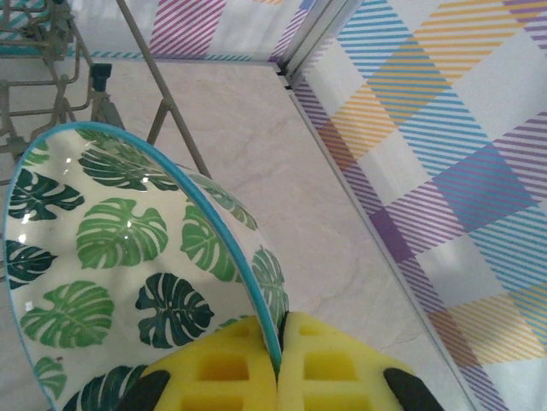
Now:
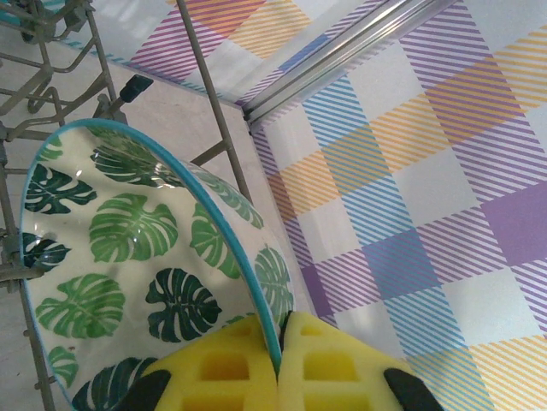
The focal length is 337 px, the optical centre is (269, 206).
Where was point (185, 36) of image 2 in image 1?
[189, 9]
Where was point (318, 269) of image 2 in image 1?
[389, 211]
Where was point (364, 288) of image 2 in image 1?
[444, 223]
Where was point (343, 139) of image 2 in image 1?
[387, 63]
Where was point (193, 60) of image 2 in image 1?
[206, 30]
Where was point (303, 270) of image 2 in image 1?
[373, 216]
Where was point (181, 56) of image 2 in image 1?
[193, 31]
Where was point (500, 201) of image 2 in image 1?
out of view
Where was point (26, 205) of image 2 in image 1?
moved
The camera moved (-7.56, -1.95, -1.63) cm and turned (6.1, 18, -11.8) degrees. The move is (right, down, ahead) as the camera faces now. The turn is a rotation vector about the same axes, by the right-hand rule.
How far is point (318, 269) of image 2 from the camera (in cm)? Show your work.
Match in image 1: (389, 211)
Lens distortion: small
Without the rotation = (389, 211) rotated by (-6.1, -18, 11.8) degrees = (273, 259)
Parallax in x = 273 - 318 = -45 px
Pixels from centre = 273 - 269 = 4 px
Depth = (focal length * move right - pixels from centre * move ahead) / parallax = (337 * (-7.56) - 4 * (-1.63)) / (-45) = (-2547.72 - (-6.52)) / (-45) = -2541.2 / (-45) = 56.5 cm
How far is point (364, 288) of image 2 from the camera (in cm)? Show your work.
Match in image 1: (444, 223)
Lens distortion: small
Without the rotation = (444, 223) rotated by (-6.1, -18, 11.8) degrees = (317, 278)
Parallax in x = 317 - 364 = -47 px
Pixels from centre = 317 - 269 = 48 px
Depth = (focal length * move right - pixels from centre * move ahead) / parallax = (337 * (-7.56) - 48 * (-1.63)) / (-47) = (-2547.72 - (-78.24)) / (-47) = -2469.48 / (-47) = 52.5 cm
